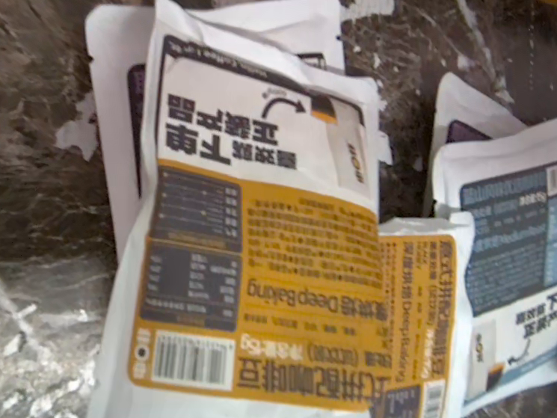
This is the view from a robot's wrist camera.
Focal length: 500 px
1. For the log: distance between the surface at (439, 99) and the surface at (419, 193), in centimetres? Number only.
4.1
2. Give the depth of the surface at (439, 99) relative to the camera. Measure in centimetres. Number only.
23.4
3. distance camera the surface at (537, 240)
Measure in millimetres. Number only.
261
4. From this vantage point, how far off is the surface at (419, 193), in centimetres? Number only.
25.3
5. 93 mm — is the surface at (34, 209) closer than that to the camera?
no
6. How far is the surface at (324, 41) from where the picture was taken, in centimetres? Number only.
18.9
